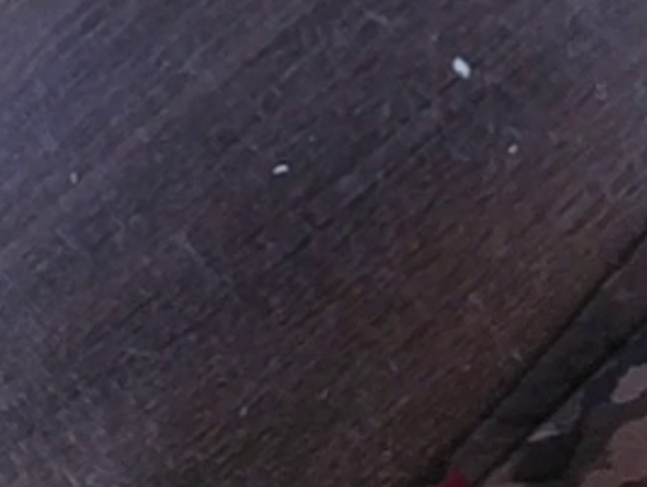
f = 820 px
Question: Give me the range from the camera to the surface at 459,1. A rough figure will do. Write numbers in words.
Answer: One hundred nine millimetres

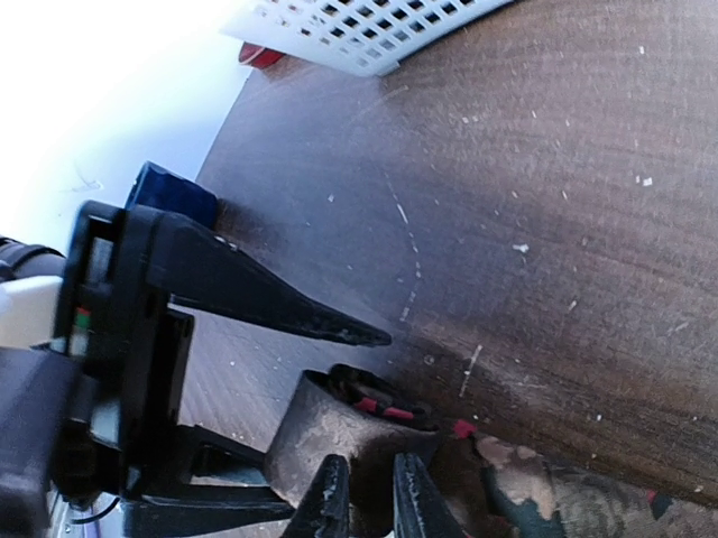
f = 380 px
Question: Give me the range from the camera to the surface at 522,520. A rough figure will do. Write numbers in words.
Answer: Eighty-two millimetres

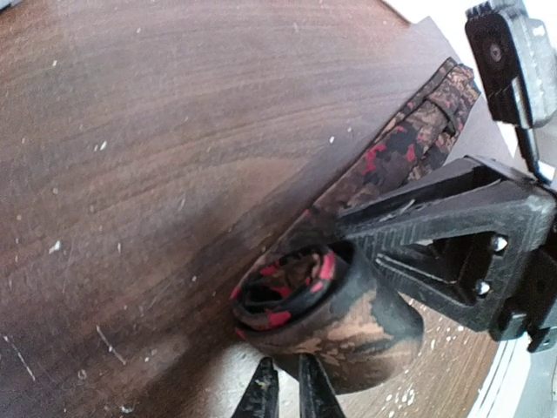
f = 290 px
Question: Give me the range from the camera to the surface at 101,251. A rough figure will do. Write numbers in words.
Answer: One hundred millimetres

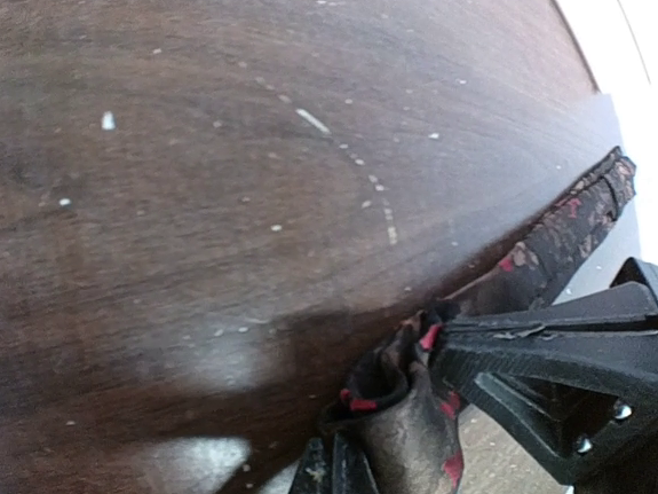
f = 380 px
Question: Give me the range from the camera to the surface at 267,281. A rough figure will do. Write numbers in words.
Answer: One hundred millimetres

